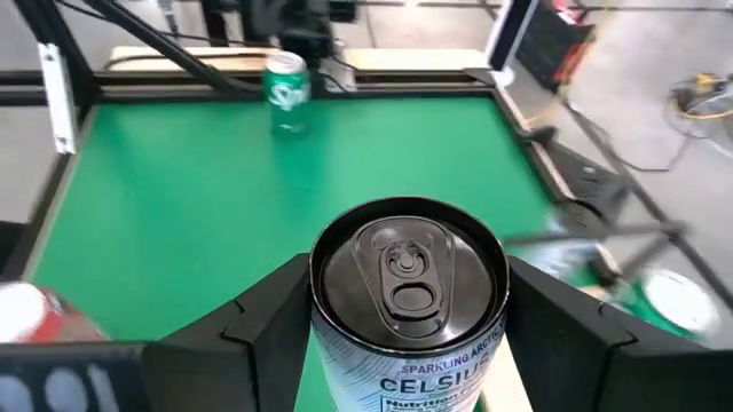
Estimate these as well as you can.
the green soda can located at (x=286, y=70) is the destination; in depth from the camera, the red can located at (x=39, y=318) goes farther
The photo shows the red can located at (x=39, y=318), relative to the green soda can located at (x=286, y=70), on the left.
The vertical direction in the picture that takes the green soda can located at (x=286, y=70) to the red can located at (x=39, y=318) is down.
